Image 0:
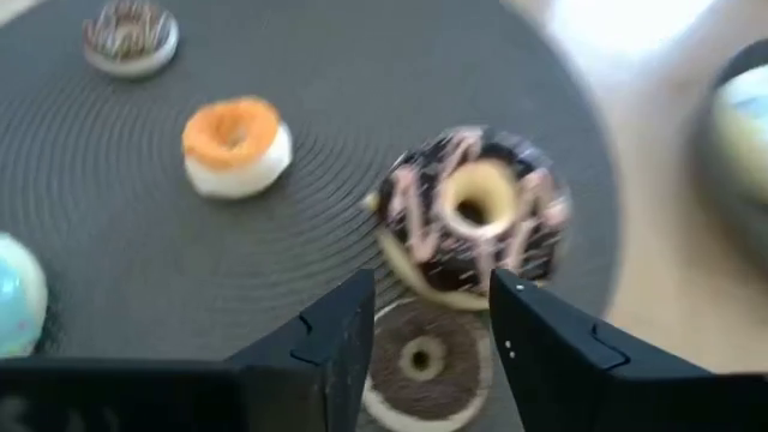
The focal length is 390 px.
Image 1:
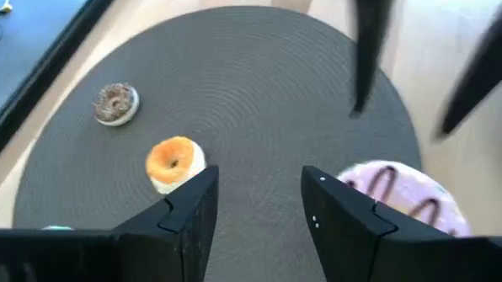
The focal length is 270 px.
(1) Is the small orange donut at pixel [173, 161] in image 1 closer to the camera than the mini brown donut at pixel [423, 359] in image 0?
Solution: No
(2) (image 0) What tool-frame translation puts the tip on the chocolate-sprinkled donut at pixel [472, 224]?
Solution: Right by 2.4 cm, up by 0.1 cm, forward by 5.0 cm
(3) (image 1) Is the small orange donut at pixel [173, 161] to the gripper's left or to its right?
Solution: Left
